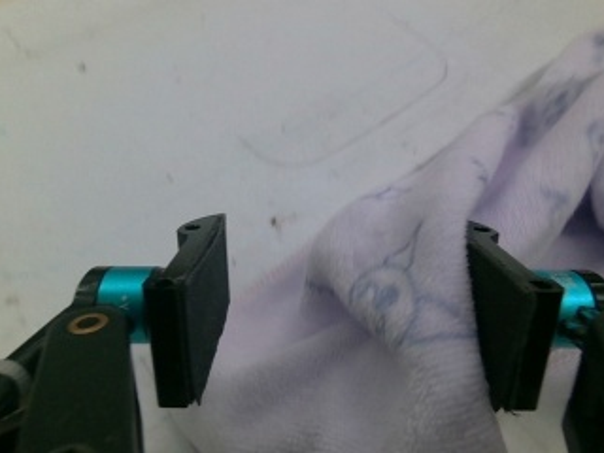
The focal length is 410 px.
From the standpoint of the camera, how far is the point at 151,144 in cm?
21.1

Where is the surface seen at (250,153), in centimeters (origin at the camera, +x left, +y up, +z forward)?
(2.7, 3.7, 21.1)

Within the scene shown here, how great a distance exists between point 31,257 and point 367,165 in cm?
16.2

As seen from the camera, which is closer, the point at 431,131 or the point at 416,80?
the point at 431,131

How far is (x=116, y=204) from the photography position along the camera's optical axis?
0.625 ft

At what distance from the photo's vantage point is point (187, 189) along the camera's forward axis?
0.20 metres

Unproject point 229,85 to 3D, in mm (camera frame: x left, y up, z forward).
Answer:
(42, 81, 236)

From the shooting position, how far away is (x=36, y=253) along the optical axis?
0.575ft

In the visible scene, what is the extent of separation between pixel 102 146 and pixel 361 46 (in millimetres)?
168

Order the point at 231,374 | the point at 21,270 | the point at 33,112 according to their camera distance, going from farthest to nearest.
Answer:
the point at 33,112, the point at 21,270, the point at 231,374

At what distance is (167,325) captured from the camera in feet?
0.24

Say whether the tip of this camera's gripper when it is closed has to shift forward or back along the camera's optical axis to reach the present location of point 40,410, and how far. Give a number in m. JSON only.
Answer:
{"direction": "back", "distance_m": 0.063}

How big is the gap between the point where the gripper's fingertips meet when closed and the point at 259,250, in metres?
0.07

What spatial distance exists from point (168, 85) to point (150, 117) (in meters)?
0.03

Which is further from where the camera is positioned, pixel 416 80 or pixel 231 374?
pixel 416 80

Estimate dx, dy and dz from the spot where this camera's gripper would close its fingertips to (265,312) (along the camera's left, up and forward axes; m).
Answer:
(0.022, -0.027, 0.053)

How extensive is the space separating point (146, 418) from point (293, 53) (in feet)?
0.70

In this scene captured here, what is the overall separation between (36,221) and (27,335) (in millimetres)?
53

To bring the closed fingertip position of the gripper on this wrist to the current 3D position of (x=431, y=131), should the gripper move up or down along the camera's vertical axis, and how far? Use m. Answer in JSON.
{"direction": "up", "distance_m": 0.060}

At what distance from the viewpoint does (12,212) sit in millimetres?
185

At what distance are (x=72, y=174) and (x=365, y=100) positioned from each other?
0.16 meters

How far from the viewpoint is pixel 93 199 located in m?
0.19

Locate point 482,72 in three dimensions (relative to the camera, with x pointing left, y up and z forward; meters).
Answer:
(-0.112, 0.095, 0.255)

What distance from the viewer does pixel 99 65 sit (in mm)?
239

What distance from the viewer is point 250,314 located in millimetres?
166

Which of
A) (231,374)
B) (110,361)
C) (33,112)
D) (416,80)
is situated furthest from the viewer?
(416,80)

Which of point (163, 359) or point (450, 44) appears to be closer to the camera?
point (163, 359)
